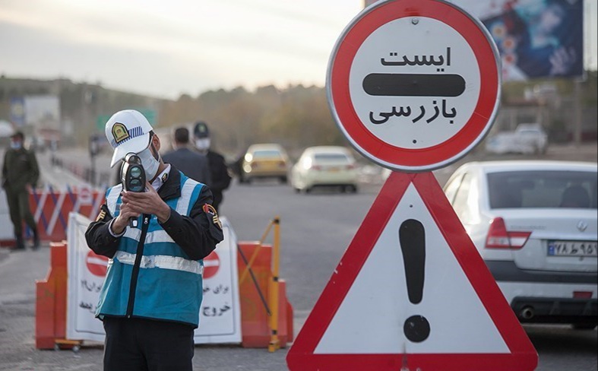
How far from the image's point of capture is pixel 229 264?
16.1 meters

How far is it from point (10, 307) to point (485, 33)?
13.5 m

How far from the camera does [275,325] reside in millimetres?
15829

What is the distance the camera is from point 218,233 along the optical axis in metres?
7.75

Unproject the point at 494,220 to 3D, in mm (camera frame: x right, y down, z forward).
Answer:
(1549, 280, 15580)

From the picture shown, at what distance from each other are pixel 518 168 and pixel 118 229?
404 inches

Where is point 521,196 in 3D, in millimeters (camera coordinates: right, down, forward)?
(1872, 93, 16517)

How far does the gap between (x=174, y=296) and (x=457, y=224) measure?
123 cm

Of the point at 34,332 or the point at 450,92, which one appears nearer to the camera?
the point at 450,92

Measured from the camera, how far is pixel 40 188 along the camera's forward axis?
6871 cm

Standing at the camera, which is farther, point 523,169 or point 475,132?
point 523,169

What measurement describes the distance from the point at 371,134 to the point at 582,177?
10352mm

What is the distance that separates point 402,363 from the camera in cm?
670

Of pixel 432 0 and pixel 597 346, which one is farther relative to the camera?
pixel 597 346

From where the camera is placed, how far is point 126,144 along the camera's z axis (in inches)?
290

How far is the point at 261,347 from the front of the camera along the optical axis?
16.0 meters

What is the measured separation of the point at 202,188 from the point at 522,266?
25.4ft

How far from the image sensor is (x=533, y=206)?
16298 millimetres

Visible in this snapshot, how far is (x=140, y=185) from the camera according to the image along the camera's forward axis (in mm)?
6871

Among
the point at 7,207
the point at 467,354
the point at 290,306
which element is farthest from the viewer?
the point at 7,207

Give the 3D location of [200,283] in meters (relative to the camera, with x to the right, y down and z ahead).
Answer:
(-0.39, 0.39, 7.77)

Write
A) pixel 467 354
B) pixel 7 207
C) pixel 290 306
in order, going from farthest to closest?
pixel 7 207 > pixel 290 306 > pixel 467 354

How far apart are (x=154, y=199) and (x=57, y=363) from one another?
784cm
